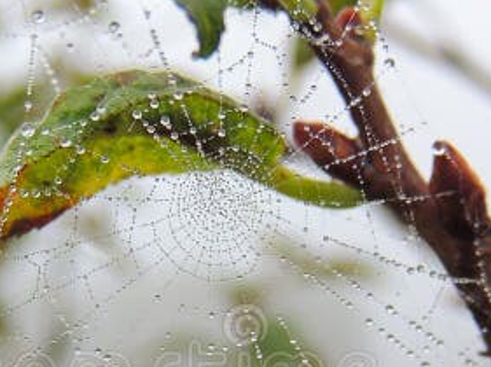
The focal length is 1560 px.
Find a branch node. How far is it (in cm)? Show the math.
Pixel: (462, 203)
Edges: (437, 142), (484, 261)
Span in pixels = sqrt((484 - 437)^2 + (261 - 142)^2) = 128 px
Physical span: about 1.3 cm
Depth = focal length * physical span / span in pixels = 1560 * 1.3 / 128 = 15.8 cm
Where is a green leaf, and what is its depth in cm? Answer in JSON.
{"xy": [82, 170], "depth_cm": 17.1}
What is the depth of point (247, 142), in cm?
17.2
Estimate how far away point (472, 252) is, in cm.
16.0
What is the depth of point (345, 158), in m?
0.168
